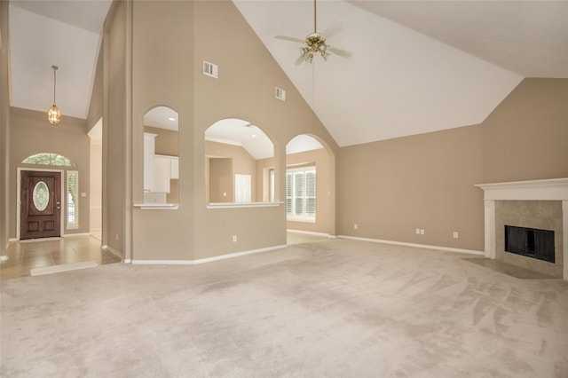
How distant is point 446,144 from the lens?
5.75 m

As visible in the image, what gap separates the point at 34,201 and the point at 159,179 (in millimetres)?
3980

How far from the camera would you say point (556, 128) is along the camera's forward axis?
431 centimetres

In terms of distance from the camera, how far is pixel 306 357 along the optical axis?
6.30 feet

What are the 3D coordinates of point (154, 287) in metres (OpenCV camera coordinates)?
(-1.64, 1.26, 3.39)

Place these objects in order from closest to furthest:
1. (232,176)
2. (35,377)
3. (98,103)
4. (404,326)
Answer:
(35,377), (404,326), (98,103), (232,176)

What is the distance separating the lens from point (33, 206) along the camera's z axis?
7637 mm

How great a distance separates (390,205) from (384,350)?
5121mm

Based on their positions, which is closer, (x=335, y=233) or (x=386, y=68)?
(x=386, y=68)

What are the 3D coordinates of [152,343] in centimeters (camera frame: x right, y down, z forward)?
(-103, 121, 209)

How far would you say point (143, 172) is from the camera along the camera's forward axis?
4.73 metres

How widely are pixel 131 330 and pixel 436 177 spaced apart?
6.07m

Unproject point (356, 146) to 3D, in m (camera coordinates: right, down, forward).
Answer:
(2.01, -1.17, 7.42)

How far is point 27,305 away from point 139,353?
1.89 m

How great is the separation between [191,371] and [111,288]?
2.24 m

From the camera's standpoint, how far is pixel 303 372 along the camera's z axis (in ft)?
5.74

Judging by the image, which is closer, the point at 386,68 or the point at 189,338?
the point at 189,338

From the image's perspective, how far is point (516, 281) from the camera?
143 inches

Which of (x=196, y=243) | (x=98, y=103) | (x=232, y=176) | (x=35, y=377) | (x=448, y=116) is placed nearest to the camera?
(x=35, y=377)

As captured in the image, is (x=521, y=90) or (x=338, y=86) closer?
(x=521, y=90)

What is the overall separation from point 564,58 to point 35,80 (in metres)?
10.6

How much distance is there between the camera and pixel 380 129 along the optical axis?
21.7 ft

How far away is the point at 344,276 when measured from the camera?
388cm
